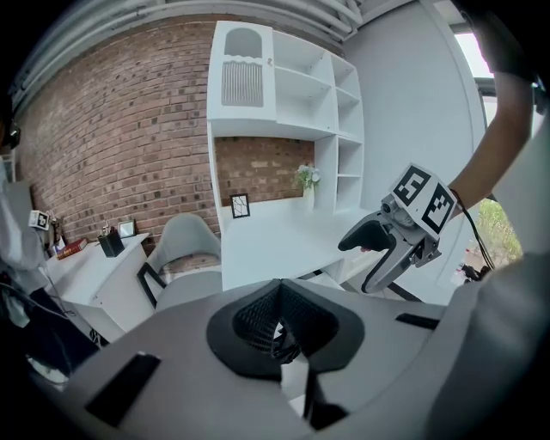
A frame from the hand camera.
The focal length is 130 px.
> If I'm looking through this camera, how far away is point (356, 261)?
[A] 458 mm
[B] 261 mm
[A] 458 mm
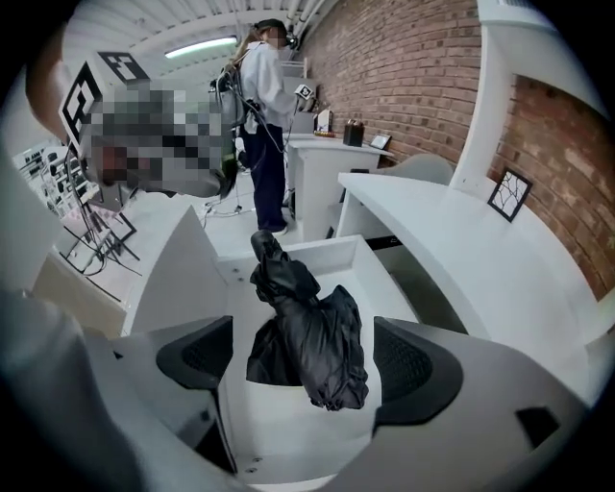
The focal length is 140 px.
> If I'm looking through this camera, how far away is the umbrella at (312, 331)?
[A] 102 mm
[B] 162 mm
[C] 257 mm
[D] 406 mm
[B] 162 mm
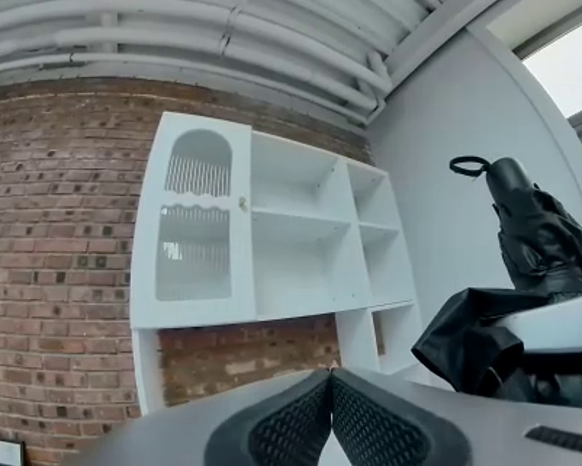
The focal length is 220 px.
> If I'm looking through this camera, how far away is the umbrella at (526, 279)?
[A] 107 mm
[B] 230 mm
[A] 107 mm
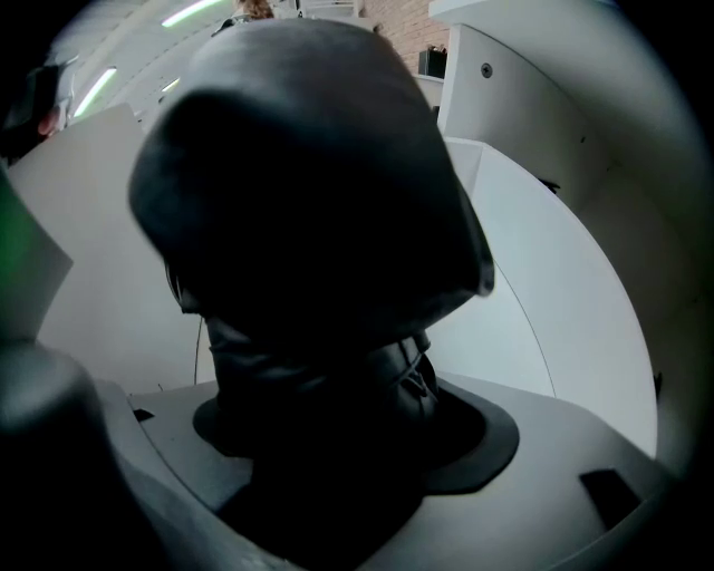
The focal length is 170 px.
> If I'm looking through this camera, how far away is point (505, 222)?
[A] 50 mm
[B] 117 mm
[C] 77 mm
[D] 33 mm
[B] 117 mm
